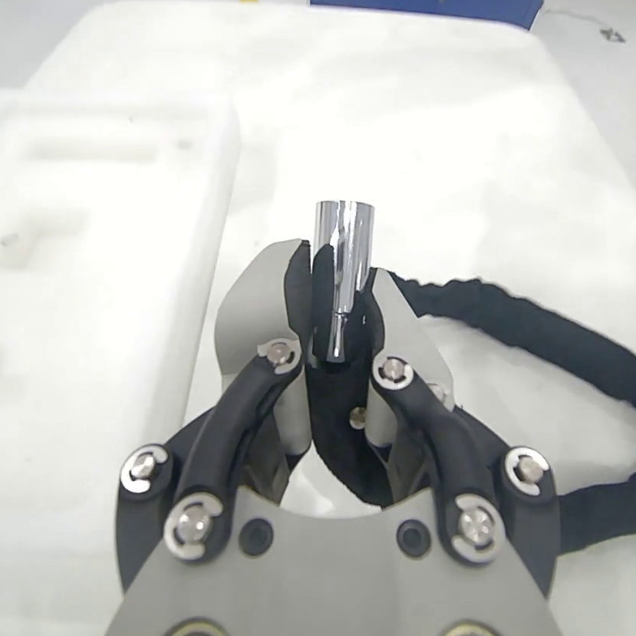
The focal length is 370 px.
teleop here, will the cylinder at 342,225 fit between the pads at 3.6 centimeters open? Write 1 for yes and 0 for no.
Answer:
1
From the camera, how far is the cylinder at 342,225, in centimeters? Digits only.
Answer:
11.2
